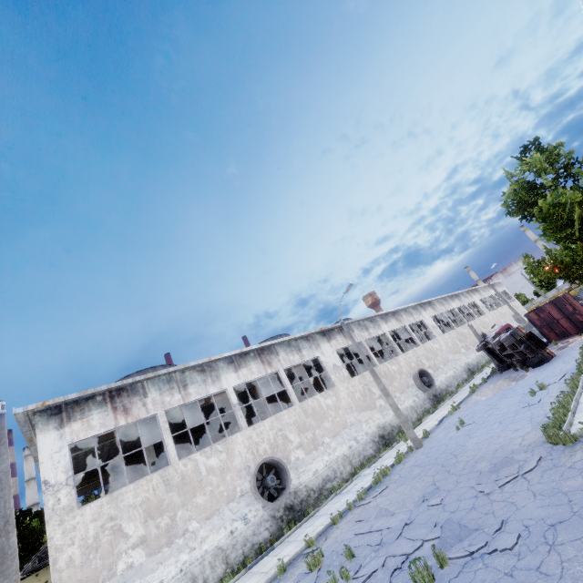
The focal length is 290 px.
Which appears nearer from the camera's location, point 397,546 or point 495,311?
point 397,546

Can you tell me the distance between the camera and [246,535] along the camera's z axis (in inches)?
552

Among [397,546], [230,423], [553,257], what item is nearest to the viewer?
[397,546]

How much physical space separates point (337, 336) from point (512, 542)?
781 inches

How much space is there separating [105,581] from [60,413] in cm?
689

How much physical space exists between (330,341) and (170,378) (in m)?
13.2

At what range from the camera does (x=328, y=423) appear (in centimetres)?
1997

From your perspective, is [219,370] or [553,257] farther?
[219,370]

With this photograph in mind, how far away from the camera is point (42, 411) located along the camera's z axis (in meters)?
13.1

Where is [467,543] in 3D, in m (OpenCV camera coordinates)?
(4.09, 5.84, 6.76)

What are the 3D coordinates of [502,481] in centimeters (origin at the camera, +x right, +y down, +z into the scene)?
(615, 554, 851)

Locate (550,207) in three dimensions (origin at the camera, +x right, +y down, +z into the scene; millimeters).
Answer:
(10398, -3381, 11695)

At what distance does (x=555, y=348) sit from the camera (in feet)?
75.5

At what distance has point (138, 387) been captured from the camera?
51.2 ft

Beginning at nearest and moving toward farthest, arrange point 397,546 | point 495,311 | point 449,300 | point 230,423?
1. point 397,546
2. point 230,423
3. point 449,300
4. point 495,311

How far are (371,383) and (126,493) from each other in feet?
59.1

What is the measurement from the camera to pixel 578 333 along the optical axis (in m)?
22.2

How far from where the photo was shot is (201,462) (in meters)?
15.0

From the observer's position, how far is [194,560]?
1261 cm

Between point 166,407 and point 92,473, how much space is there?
60.8 ft

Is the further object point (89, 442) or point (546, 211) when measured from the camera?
point (89, 442)

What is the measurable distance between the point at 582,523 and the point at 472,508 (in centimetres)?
296

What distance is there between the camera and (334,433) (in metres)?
19.8
